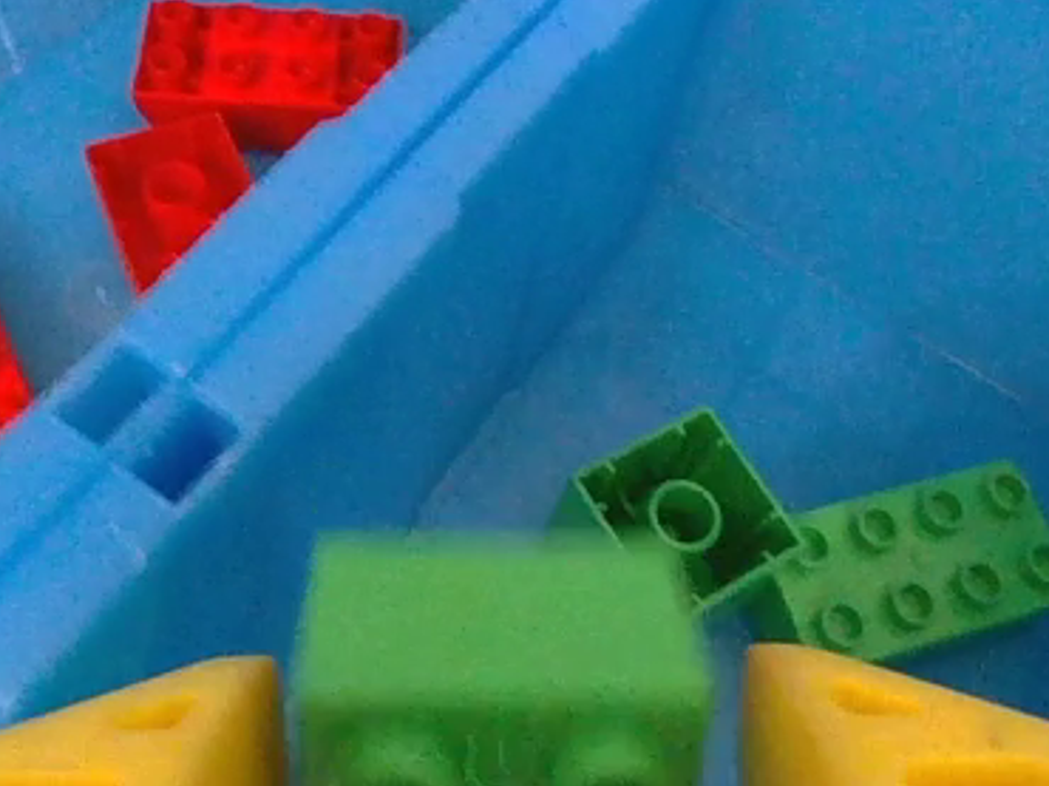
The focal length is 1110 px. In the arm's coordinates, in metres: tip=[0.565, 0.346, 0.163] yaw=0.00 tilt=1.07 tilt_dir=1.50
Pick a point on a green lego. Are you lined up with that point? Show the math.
Green lego: at (503, 696)
Where the gripper would land if lowered vertically: (515, 707)
Error right in the picture ≈ -0.003 m
Error up in the picture ≈ -0.004 m
Picture right, in the arm's axes = (cos(yaw), sin(yaw)) = (cos(0.00), sin(0.00)) = (1.000, 0.000)
Picture up, in the arm's axes = (-sin(yaw), cos(yaw)) = (0.000, 1.000)
Move = error right · picture right + error up · picture up = -0.003 · (1.000, 0.000) + (-0.004) · (0.000, 1.000) = (-0.003, -0.004) m
Goal = tip + move = (0.565, 0.346) + (-0.003, -0.004) = (0.562, 0.342) m
Distance to move = √((-0.003)² + (-0.004)²) = 0.005 m
Lined up (within 0.02 m)? 0.005 < 0.02, so yes
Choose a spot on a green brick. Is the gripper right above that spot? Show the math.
Green brick: at (931, 563)
Where the gripper would land if lowered vertically: (515, 707)
Error right in the picture ≈ 0.100 m
Error up in the picture ≈ 0.059 m
Picture right, in the arm's axes = (cos(yaw), sin(yaw)) = (cos(0.00), sin(0.00)) = (1.000, 0.000)
Picture up, in the arm's axes = (-sin(yaw), cos(yaw)) = (0.000, 1.000)
Move = error right · picture right + error up · picture up = 0.100 · (1.000, 0.000) + 0.059 · (0.000, 1.000) = (0.100, 0.059) m
Goal = tip + move = (0.565, 0.346) + (0.100, 0.059) = (0.665, 0.405) m
Distance to move = √(0.100² + 0.059²) = 0.116 m
Lined up (within 0.02 m)? 0.116 ≥ 0.02, so no
